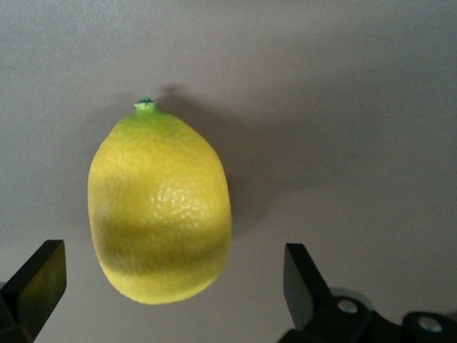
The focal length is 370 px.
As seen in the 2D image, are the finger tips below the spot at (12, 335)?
no
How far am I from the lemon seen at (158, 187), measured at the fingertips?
4.6 centimeters
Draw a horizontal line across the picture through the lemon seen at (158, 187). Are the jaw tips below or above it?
below
